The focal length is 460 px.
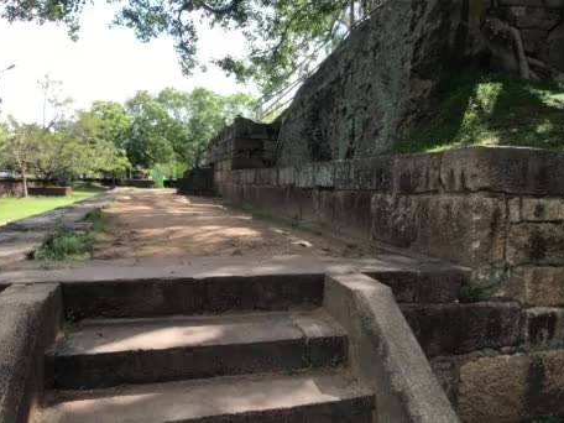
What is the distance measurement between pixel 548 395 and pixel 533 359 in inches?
11.0

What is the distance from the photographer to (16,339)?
2.05 m

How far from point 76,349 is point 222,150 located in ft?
38.9

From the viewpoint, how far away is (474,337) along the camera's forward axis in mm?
3025

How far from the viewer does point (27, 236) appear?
417 cm

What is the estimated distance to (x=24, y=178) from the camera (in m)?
30.3

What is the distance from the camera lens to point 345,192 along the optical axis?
200 inches

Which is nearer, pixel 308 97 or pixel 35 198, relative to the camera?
pixel 308 97

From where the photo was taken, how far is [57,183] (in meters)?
38.5

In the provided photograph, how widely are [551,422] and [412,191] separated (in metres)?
1.89

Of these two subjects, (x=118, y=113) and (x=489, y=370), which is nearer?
(x=489, y=370)

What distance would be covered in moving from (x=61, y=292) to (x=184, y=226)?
3.84 meters

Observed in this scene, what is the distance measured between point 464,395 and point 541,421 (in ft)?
1.91

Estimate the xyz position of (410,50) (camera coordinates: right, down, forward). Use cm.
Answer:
(147, -186, 521)

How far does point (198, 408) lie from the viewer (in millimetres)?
2130

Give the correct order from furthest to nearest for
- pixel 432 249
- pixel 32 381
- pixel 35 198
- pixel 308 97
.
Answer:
pixel 35 198, pixel 308 97, pixel 432 249, pixel 32 381

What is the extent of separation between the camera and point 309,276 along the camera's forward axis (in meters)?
2.96

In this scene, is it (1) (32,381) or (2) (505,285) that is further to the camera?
(2) (505,285)

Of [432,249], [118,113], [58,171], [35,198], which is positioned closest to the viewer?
[432,249]

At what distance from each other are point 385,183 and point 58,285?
282cm

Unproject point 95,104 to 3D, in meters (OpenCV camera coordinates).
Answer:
(-20.77, -11.95, 51.41)

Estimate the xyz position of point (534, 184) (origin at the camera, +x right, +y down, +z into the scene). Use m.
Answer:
(1.73, -0.18, 3.09)

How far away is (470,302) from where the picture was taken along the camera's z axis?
3.05 meters
